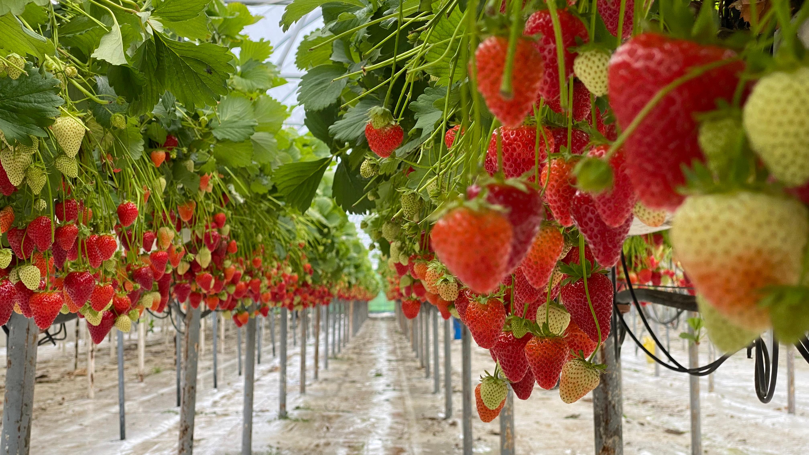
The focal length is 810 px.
[request] Edge to edge, how wide is the green leaf at pixel 192,70? [mm]
[reply] 90 millimetres
[request] Which lies at a shorter distance from the camera: the orange-red strawberry at pixel 518,78 or the green leaf at pixel 192,70?
[reply] the orange-red strawberry
[request] What's the grasp width for the orange-red strawberry at pixel 518,78? [mm]
[reply] 32 millimetres
